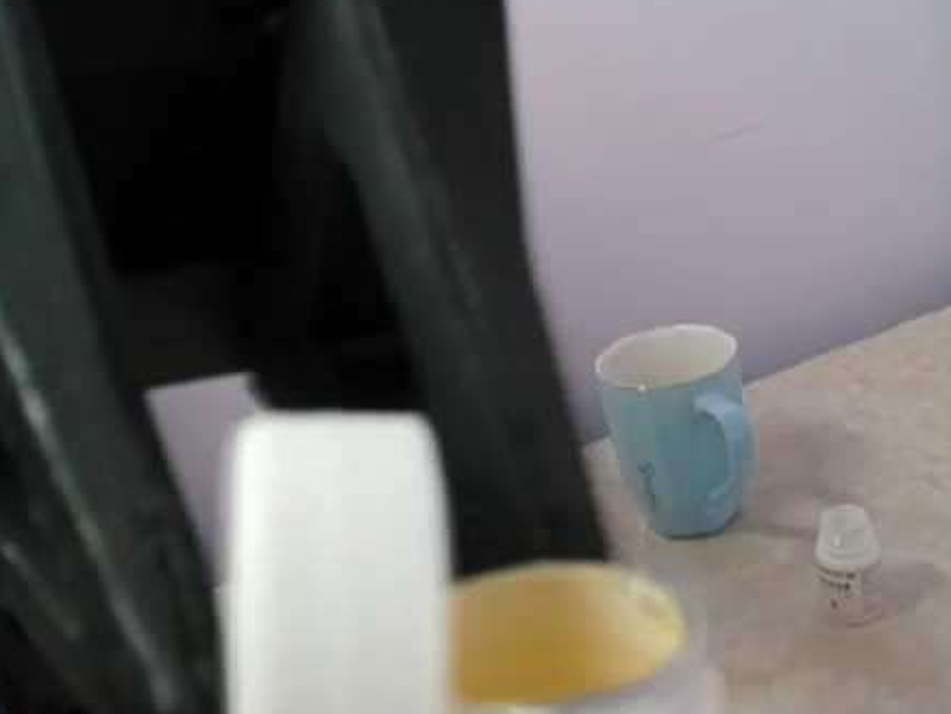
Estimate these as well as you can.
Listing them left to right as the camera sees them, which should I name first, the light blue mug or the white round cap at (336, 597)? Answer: The white round cap
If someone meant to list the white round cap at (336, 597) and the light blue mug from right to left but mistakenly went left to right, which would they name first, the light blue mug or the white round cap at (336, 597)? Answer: The white round cap
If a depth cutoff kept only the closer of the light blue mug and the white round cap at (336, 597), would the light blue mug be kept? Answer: No
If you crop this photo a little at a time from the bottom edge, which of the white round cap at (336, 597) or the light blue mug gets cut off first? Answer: The white round cap
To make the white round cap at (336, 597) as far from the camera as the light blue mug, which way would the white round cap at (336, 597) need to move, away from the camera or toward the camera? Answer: Away from the camera
